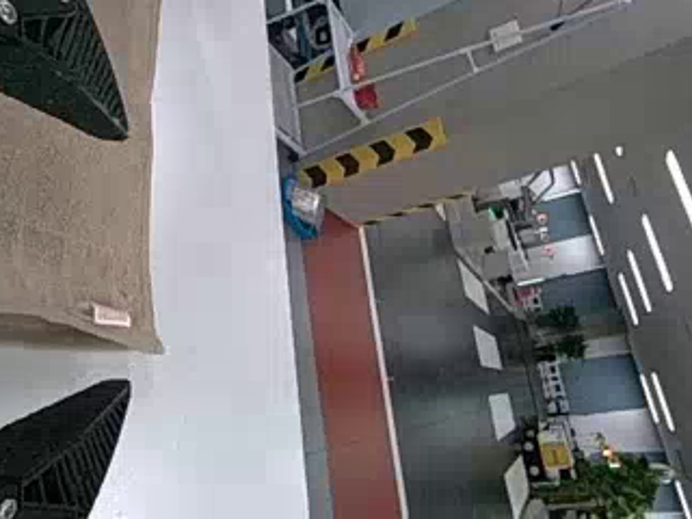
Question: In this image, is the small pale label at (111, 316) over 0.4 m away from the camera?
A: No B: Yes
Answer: A

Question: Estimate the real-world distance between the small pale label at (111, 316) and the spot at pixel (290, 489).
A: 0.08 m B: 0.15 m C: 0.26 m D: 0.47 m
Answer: C

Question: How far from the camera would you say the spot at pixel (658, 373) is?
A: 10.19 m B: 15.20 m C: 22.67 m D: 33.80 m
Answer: A

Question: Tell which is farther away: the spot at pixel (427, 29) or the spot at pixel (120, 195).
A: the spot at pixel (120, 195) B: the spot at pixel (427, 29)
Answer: B

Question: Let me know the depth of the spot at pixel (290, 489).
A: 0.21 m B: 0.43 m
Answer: B

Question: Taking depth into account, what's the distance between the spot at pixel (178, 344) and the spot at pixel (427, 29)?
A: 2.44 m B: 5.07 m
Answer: A

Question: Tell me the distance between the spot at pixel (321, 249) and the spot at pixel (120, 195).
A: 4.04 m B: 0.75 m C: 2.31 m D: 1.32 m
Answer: C

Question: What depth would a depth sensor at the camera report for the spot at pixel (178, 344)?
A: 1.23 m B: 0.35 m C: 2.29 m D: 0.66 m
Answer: B

